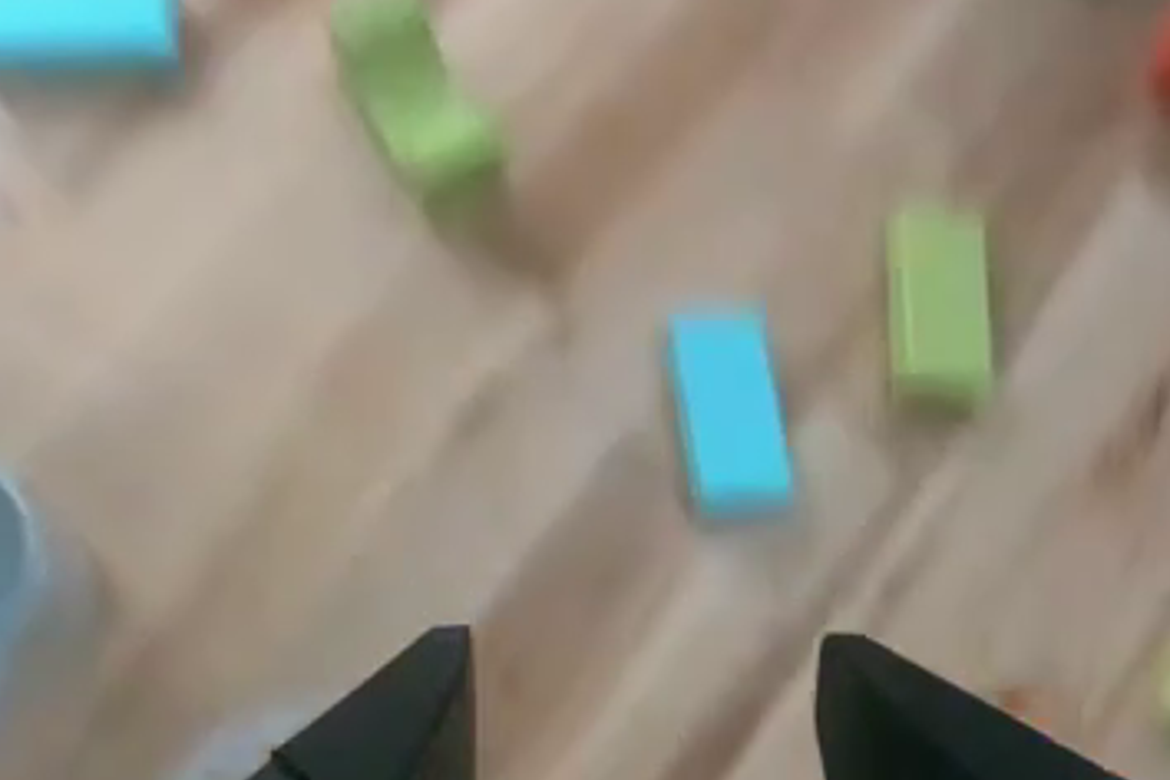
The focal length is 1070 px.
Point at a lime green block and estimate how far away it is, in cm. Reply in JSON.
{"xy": [940, 239], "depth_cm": 35.4}
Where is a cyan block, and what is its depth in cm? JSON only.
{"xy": [64, 14], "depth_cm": 32.3}
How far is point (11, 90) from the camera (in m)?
0.332
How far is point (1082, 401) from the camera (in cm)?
36.6
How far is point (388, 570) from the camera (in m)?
0.322
